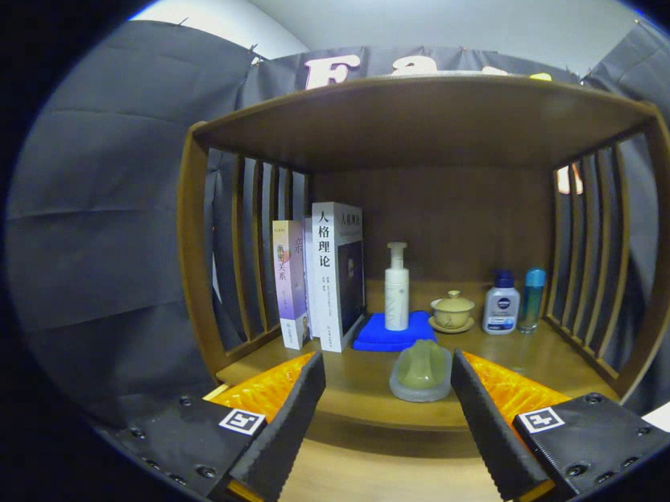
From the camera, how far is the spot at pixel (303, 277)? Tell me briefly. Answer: Depth: 42.5 centimeters.
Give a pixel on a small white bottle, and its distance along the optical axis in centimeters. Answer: (501, 304), 37.7 centimeters
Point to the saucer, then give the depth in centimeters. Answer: (452, 331), 41.4 centimeters
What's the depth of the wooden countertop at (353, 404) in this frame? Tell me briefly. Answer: Looks like 26.1 centimeters.
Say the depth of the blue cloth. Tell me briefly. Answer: 40.3 centimeters.
